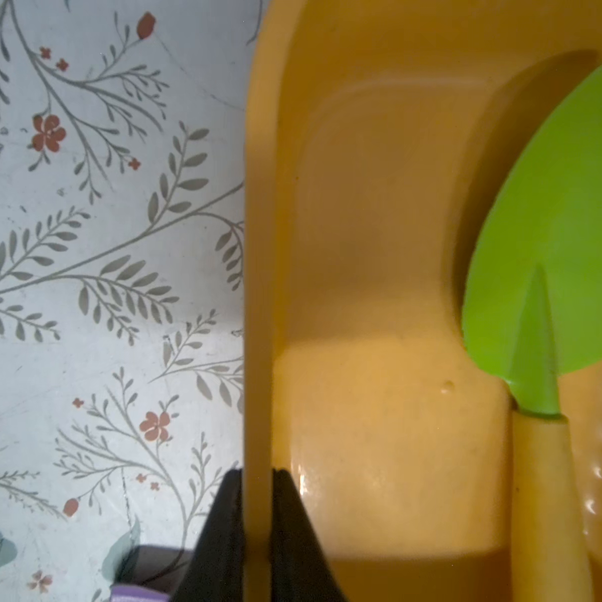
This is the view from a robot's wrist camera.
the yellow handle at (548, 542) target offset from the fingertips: right: 111 millimetres, down: 50 millimetres, forward: 15 millimetres
